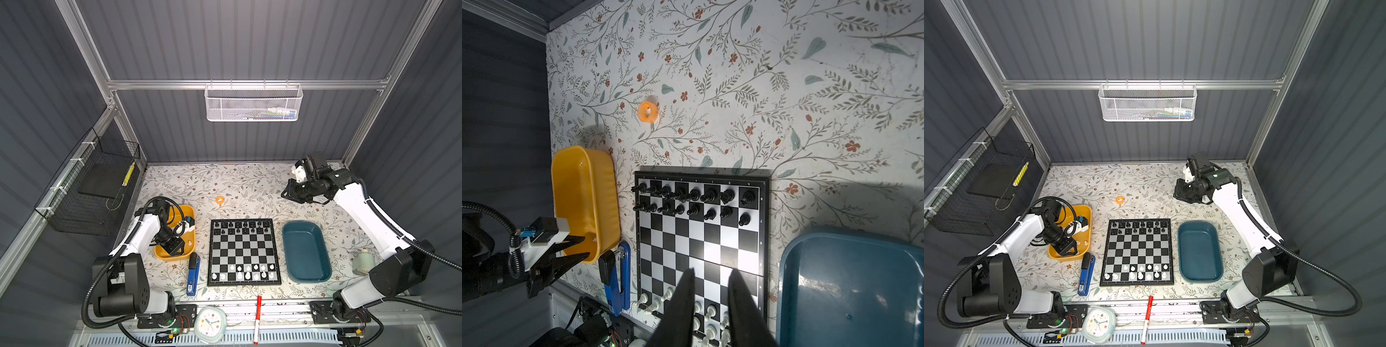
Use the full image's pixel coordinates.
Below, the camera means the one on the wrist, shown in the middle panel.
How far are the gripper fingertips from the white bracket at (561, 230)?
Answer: Approximately 0.365m.
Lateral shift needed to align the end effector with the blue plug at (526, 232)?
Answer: Estimate: 0.293m left.
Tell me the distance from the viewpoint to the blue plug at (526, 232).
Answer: It's about 0.309m away.
